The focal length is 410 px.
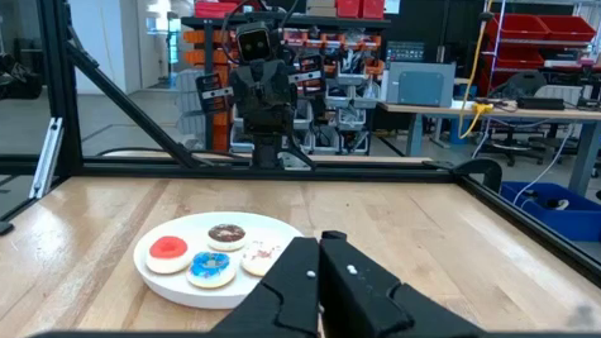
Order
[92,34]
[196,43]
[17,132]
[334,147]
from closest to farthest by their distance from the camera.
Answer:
[334,147] < [196,43] < [17,132] < [92,34]

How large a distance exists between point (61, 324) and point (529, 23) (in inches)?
163.18

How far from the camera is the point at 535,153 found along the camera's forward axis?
3641mm

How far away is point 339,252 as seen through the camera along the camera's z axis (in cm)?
8.8

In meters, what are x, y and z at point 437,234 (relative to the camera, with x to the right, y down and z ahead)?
(0.187, 0.091, 0.571)

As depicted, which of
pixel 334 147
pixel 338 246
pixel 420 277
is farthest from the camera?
pixel 334 147

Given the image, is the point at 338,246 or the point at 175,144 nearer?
the point at 338,246

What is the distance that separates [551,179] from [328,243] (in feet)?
12.305

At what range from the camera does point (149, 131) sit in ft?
2.409

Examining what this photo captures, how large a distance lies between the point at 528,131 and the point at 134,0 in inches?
170.25

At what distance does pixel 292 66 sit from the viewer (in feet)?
1.936

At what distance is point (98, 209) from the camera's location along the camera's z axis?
59.3 cm

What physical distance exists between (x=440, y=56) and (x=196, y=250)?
3773 mm

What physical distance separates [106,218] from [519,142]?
3816mm

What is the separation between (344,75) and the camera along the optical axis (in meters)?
2.274

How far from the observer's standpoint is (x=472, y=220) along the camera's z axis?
0.618m

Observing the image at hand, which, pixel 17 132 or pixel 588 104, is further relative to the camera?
pixel 17 132

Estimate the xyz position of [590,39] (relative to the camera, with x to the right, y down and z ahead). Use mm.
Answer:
(2476, -1104, 3635)

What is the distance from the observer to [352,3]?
2.324m

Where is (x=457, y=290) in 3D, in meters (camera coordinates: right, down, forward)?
(0.167, 0.130, 0.442)

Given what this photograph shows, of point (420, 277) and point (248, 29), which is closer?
point (420, 277)

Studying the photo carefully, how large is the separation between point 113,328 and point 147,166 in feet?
1.503

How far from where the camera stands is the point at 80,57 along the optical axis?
67.2 cm
